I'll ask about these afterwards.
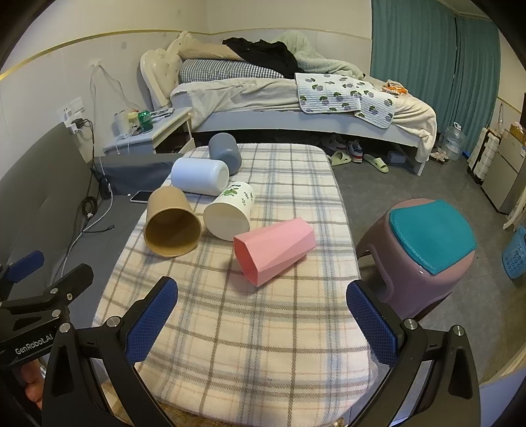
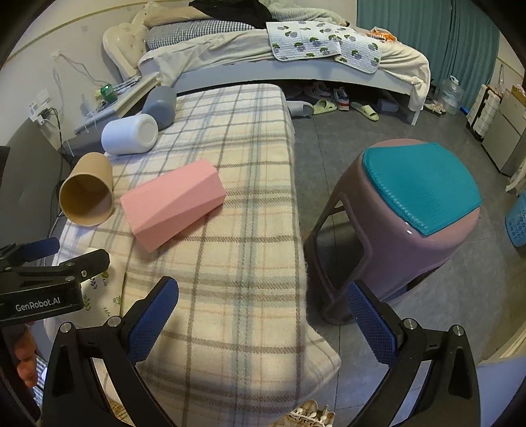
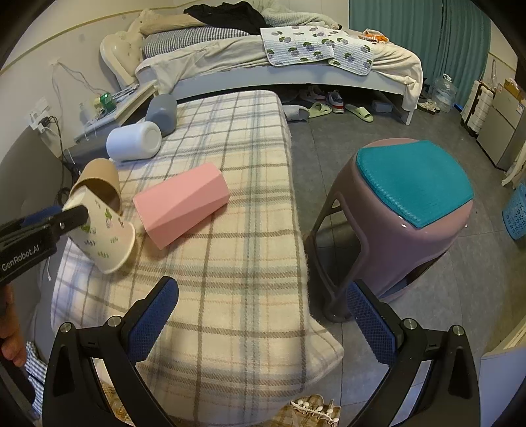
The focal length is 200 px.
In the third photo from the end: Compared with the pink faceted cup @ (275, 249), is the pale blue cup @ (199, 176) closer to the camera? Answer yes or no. no
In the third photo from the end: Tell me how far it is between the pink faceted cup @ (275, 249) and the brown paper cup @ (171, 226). around 20.5 centimetres
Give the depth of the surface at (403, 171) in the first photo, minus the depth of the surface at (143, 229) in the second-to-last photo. 118.8 centimetres
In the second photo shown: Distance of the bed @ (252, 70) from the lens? around 95.6 centimetres
